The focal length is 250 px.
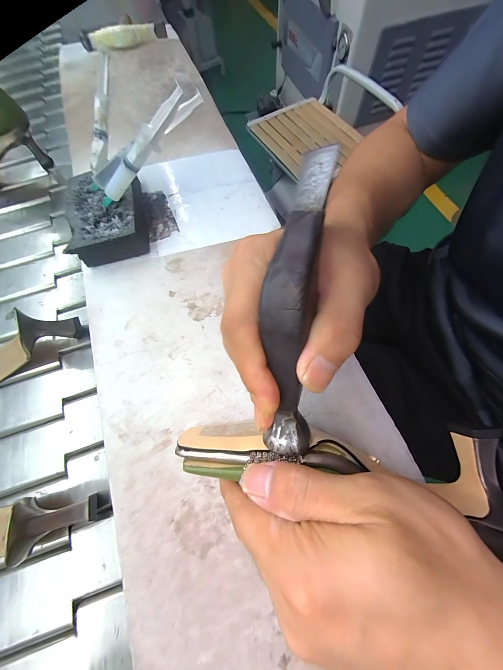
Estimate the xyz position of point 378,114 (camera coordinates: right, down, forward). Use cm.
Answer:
(61.8, -107.3, 120.9)

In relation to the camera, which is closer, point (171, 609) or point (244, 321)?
point (244, 321)

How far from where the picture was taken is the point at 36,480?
268 mm

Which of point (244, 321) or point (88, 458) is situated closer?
point (244, 321)

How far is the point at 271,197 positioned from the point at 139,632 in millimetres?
1214

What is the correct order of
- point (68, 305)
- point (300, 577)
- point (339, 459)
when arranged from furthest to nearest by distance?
point (68, 305), point (339, 459), point (300, 577)

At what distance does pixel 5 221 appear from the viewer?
428mm

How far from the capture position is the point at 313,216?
4.84 inches

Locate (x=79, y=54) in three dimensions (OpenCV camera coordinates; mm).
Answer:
(-388, -635, 562)

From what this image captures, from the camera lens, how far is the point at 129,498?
0.679 ft

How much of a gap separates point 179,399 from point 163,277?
0.469 feet

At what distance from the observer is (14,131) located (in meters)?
0.416

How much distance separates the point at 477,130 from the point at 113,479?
44.9 centimetres

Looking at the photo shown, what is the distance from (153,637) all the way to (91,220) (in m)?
0.382

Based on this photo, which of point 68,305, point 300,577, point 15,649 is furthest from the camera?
point 68,305

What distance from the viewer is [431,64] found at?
3.353 ft

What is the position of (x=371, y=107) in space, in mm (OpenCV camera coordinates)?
(553, -1054, 1151)

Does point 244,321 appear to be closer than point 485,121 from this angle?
Yes

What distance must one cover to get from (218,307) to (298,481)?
195 mm

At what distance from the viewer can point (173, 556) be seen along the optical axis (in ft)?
0.628

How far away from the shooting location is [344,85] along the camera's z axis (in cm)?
102.4

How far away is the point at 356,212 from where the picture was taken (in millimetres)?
173

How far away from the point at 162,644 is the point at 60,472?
0.615 ft
